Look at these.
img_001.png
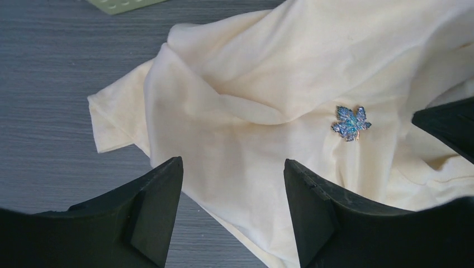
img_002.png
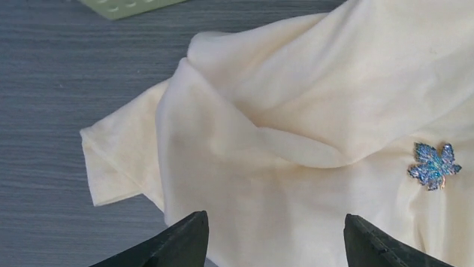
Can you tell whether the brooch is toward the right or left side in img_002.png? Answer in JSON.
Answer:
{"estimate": "right"}
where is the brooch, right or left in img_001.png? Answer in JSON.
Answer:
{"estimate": "right"}
